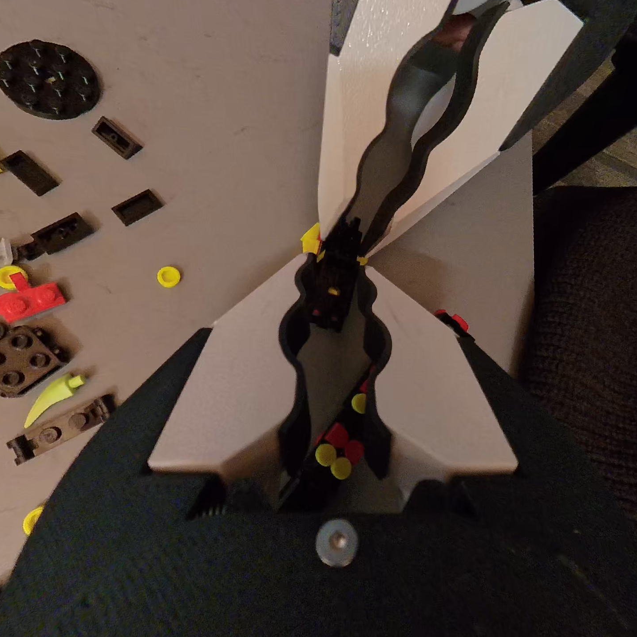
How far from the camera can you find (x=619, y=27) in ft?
0.320

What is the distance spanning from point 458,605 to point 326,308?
4.20 inches

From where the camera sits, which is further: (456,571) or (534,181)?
(534,181)

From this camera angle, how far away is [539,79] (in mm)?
106

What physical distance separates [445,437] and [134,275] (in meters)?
0.125

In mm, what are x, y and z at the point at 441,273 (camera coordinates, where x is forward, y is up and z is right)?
(183, 25, 66)

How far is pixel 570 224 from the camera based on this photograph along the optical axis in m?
0.217

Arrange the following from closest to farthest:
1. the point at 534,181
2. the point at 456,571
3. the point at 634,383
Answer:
the point at 456,571, the point at 634,383, the point at 534,181

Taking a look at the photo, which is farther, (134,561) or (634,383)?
(634,383)

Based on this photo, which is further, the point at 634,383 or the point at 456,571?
the point at 634,383

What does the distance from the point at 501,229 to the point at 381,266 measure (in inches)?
3.39

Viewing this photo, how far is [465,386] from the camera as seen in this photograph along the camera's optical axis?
3.09 inches

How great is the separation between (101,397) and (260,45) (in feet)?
0.575

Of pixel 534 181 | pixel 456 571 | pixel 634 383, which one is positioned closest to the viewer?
pixel 456 571

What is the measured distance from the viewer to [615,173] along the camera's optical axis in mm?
1418

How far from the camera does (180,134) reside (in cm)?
15.4

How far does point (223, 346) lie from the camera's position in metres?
0.093

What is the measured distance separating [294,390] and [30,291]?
10.3 centimetres

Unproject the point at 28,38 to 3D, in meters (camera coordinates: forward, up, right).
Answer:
(0.143, 0.111, -0.113)

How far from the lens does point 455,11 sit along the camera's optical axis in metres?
0.121

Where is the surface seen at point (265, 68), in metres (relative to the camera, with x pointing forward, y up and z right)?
(0.172, 0.125, -0.026)

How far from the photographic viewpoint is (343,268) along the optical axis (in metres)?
0.148

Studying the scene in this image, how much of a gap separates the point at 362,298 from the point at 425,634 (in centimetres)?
9.3
